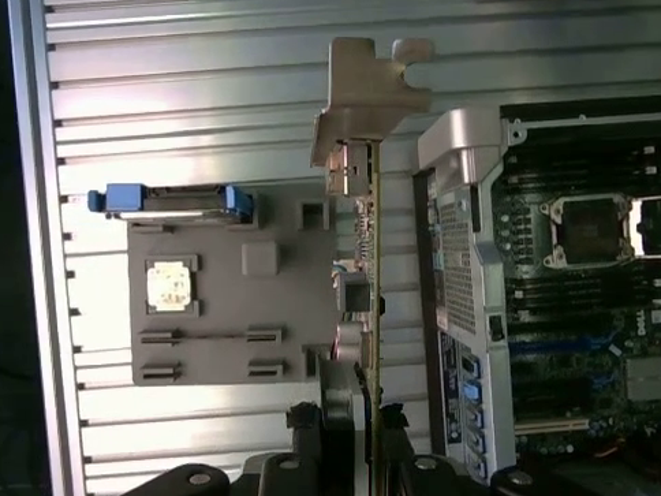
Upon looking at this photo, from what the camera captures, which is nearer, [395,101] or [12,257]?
[395,101]

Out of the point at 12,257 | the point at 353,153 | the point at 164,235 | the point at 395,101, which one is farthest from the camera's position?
the point at 12,257

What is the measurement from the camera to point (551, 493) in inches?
3.78

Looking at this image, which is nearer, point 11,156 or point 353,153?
point 353,153

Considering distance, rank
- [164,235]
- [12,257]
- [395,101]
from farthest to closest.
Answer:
[12,257]
[164,235]
[395,101]

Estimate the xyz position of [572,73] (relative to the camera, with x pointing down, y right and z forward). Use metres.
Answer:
(-0.186, 0.258, 0.580)

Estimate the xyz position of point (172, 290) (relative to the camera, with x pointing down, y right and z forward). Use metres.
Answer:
(0.043, -0.160, 0.542)

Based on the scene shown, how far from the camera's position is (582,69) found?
1.906 feet

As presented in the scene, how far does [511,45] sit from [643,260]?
26.5 cm

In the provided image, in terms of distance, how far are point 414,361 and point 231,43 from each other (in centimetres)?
38.8

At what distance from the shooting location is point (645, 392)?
56.1 centimetres

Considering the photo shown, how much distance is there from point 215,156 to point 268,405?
0.884ft

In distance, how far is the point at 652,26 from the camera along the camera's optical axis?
1.914 ft

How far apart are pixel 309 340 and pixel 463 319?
0.174m

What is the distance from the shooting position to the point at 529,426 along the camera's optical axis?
55.0 centimetres

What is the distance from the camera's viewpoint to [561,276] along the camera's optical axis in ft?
1.834

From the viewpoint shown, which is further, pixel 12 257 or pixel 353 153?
pixel 12 257

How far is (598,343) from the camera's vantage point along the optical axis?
0.550 m

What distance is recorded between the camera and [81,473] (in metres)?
0.560

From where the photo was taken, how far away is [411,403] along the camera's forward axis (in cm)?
57.0

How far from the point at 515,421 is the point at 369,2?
1.523 ft

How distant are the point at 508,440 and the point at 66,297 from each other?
0.453 m

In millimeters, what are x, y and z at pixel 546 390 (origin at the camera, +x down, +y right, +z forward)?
(148, 226, 560)
